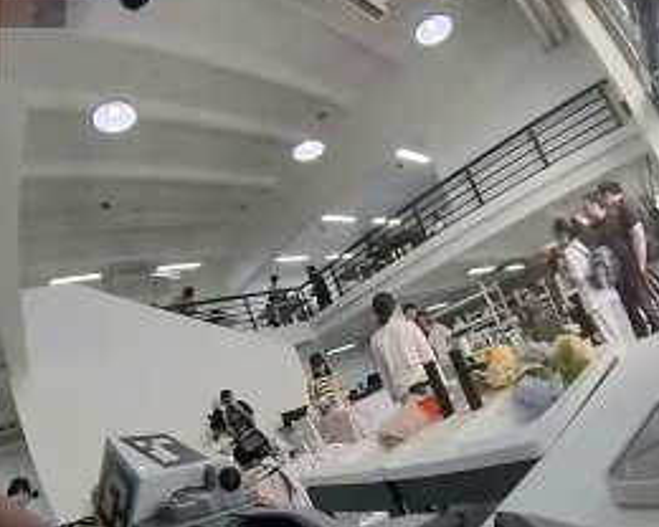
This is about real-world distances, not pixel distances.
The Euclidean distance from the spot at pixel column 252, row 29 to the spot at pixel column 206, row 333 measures 11.6 feet.
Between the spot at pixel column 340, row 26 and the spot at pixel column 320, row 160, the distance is 6.9 feet.
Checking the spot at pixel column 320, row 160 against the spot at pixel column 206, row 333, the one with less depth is the spot at pixel column 206, row 333.
